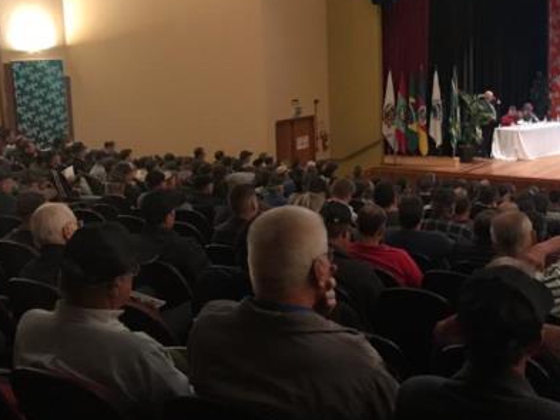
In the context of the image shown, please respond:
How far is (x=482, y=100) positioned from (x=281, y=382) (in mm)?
13671

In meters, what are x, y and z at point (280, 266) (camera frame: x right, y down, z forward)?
(0.00, 0.14, 2.19)

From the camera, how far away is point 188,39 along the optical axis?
1428 centimetres

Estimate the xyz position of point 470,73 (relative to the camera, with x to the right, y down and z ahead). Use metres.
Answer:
(3.58, -2.56, 16.09)

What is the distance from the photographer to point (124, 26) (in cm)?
1427

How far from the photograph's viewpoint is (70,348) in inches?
96.7

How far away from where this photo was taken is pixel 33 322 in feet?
8.45

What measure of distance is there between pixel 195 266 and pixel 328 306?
2.26 metres

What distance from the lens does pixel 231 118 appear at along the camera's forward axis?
14.3 metres

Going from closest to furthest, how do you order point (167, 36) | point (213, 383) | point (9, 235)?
point (213, 383), point (9, 235), point (167, 36)

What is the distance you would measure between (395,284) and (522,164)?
10.5 m

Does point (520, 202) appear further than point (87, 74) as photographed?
No

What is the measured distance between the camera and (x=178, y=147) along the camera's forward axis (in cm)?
1463

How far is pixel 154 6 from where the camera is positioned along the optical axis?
14.2 meters

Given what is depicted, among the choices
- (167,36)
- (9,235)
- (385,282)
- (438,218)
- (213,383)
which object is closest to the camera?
(213,383)

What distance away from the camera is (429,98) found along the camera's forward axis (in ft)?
51.4

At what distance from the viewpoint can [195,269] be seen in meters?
4.50

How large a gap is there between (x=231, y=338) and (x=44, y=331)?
608 millimetres

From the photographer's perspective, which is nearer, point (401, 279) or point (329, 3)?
point (401, 279)

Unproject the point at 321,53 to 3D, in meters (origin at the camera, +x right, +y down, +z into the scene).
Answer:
(0.76, -2.87, 15.91)

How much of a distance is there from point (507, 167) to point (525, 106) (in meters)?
2.23

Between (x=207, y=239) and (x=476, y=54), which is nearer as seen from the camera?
(x=207, y=239)

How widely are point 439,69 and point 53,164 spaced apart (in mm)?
8787
